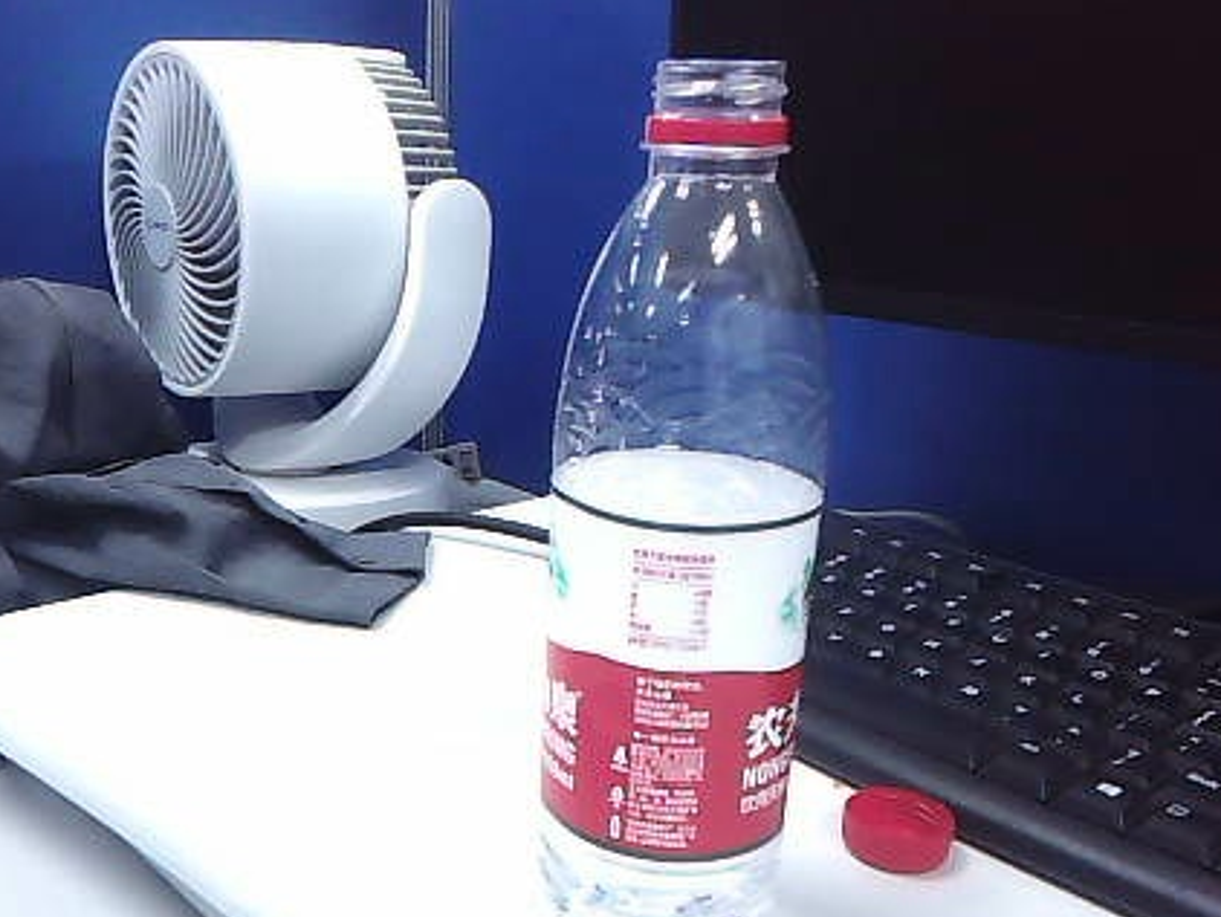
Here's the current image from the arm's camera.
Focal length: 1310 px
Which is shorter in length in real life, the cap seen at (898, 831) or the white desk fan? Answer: The cap
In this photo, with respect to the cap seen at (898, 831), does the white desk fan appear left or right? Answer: Left
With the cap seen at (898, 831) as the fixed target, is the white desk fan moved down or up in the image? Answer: Down
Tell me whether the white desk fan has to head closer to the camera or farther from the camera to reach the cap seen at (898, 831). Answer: Closer
